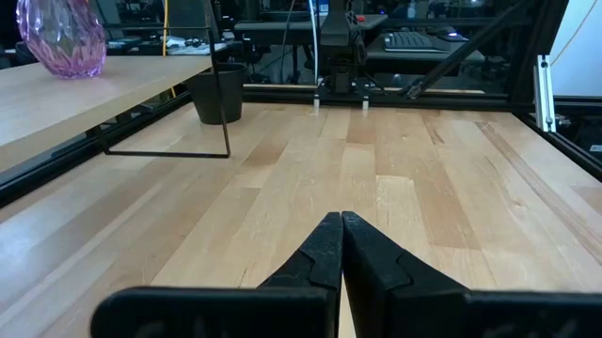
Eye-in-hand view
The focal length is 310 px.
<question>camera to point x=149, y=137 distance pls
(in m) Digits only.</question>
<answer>0.541</answer>
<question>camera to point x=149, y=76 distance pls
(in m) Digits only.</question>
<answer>0.280</answer>
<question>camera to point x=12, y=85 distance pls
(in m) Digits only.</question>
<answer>0.256</answer>
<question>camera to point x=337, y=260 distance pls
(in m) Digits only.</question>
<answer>0.069</answer>
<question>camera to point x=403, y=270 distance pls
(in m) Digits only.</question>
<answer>0.063</answer>
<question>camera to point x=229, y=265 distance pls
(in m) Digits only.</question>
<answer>0.271</answer>
